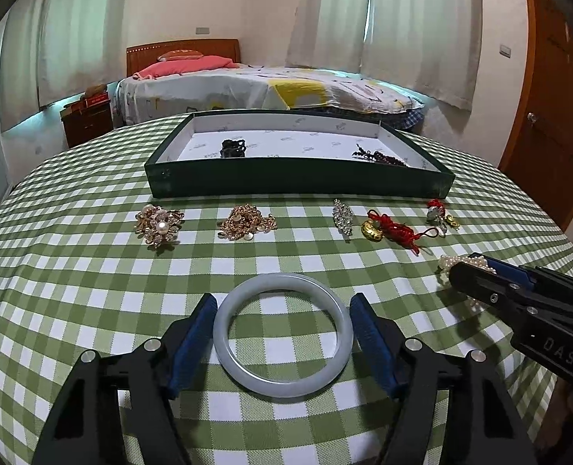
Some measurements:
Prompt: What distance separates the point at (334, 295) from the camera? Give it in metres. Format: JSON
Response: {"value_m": 0.127}

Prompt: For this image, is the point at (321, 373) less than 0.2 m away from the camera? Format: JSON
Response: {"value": true}

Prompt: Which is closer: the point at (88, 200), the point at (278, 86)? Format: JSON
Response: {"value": "point at (88, 200)"}

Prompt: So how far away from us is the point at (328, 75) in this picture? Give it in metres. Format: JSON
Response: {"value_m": 1.312}

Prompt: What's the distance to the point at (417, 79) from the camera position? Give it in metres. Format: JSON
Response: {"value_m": 1.219}

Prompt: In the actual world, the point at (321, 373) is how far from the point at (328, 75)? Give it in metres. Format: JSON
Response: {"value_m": 1.666}

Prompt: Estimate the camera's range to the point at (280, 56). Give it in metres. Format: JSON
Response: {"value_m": 1.968}

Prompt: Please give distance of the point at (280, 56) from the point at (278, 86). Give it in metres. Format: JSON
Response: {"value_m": 2.030}

